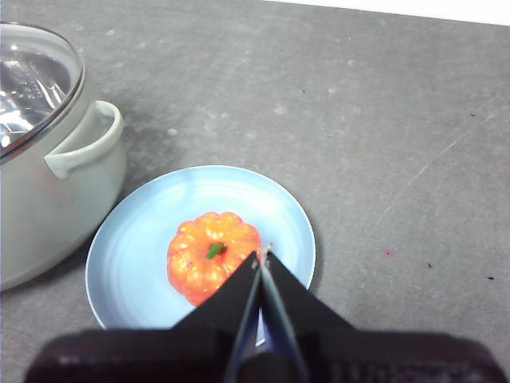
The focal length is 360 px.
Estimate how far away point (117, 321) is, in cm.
29.2
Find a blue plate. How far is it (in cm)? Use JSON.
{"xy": [130, 291], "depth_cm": 31.5}
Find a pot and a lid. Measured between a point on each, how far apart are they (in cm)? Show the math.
Pot: at (62, 159), depth ≈ 26.1 cm
Lid: at (41, 68), depth ≈ 36.9 cm
Gap in the image plane ≈ 13.1 cm
Depth gap = 36.9 - 26.1 = 10.8 cm
Distance = √(gap in the image plane² + depth gap²) = √(13.1² + 10.8²) = 17.0 cm
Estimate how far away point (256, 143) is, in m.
0.442
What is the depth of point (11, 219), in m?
0.257
